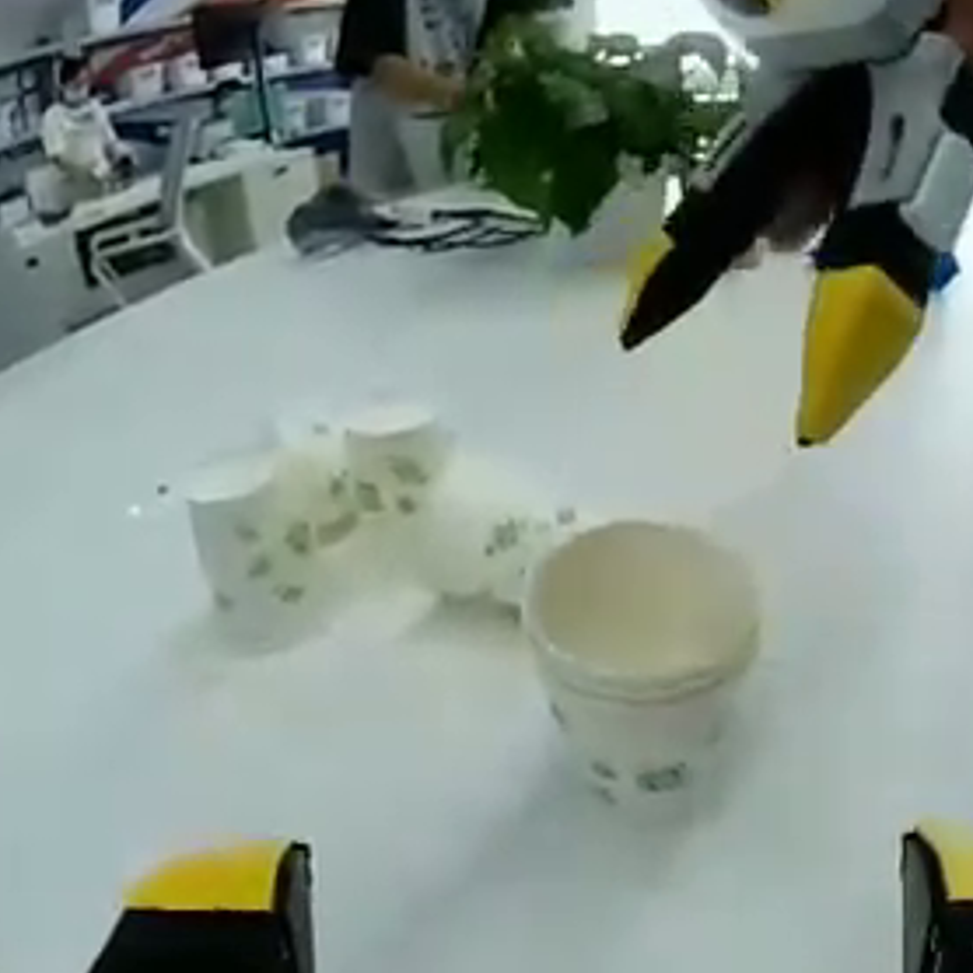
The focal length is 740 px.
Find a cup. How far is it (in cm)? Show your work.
Position in the image: (642, 617)
Edges: (611, 522), (698, 781)
Apparent size = √((698 - 611)² + (781 - 522)²) = 273 px
Real size ≈ 9.5 cm
Depth = focal length × real size / apparent size = 740 × 9.5 / 273 = 25.8 cm
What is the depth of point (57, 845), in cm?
23.6
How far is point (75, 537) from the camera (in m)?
0.43
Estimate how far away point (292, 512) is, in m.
0.33
